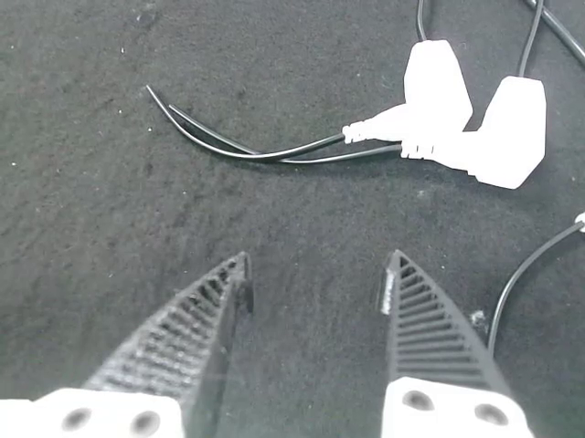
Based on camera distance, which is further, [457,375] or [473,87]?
[473,87]

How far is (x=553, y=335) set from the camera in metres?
0.175

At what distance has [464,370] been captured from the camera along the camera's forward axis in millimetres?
92

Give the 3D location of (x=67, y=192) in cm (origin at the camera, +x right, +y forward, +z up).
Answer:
(-11.4, 21.6, 1.0)

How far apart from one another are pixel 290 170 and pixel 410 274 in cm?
10.1

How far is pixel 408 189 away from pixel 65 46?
8.66 inches

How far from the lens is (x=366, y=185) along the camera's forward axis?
0.207 m

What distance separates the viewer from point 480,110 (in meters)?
0.219

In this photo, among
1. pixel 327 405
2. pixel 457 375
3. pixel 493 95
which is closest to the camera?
pixel 457 375

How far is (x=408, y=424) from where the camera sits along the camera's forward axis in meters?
0.075

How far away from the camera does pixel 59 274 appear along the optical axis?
200 mm

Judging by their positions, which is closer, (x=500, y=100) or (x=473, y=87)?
(x=500, y=100)

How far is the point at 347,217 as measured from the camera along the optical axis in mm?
202

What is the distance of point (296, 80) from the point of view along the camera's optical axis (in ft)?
0.771

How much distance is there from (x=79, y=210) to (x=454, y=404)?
19.5 centimetres

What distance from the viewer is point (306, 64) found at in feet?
0.783

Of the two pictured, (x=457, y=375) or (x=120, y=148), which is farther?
(x=120, y=148)

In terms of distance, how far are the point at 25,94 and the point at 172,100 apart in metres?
0.088

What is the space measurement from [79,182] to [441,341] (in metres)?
0.193

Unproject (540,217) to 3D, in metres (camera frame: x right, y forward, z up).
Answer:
(0.118, 0.195, -0.002)

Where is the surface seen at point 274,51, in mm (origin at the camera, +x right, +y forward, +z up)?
(-7, 244, 94)

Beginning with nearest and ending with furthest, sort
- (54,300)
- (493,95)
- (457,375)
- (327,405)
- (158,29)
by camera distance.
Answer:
(457,375) → (327,405) → (54,300) → (493,95) → (158,29)

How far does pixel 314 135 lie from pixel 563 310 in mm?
140
